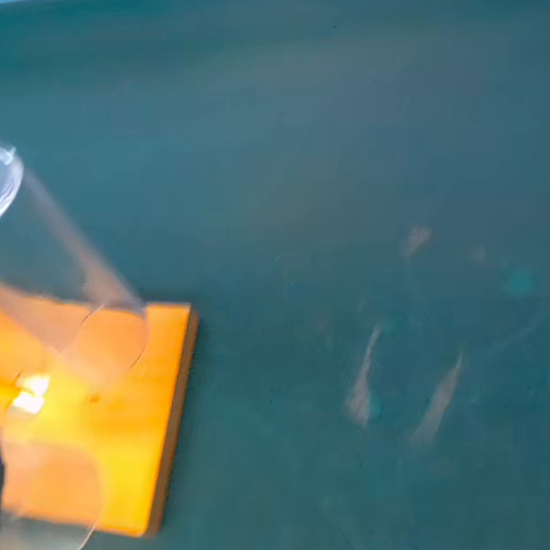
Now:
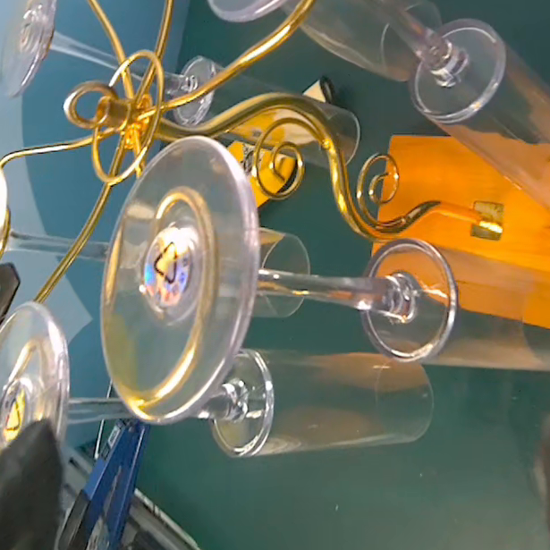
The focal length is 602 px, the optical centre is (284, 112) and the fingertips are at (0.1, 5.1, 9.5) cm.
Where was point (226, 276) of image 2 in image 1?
out of view
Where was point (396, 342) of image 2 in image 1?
out of view
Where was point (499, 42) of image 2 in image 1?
[17, 168]
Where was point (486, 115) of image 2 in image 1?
[10, 260]
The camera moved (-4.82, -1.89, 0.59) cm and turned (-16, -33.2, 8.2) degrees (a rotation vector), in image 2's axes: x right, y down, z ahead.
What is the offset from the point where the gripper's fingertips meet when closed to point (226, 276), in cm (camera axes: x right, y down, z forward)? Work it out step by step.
In image 1: out of view, so can't triangulate
Depth ≈ 15.4 cm
Right of the camera ≈ -1.5 cm
Down from the camera ≈ 3.9 cm
Offset = (right, down, depth) - fingertips = (-1.5, 3.9, 15.4) - (0.1, 5.1, 9.5) = (-1.6, -1.2, 5.9) cm
Between the fingers? no
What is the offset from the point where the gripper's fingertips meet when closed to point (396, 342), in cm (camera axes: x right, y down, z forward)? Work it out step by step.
In image 1: out of view, so can't triangulate
Depth ≈ 23.3 cm
Right of the camera ≈ 4.3 cm
Down from the camera ≈ 8.3 cm
Offset = (right, down, depth) - fingertips = (4.3, 8.3, 23.3) - (0.1, 5.1, 9.5) = (4.2, 3.2, 13.8) cm
Between the fingers? no
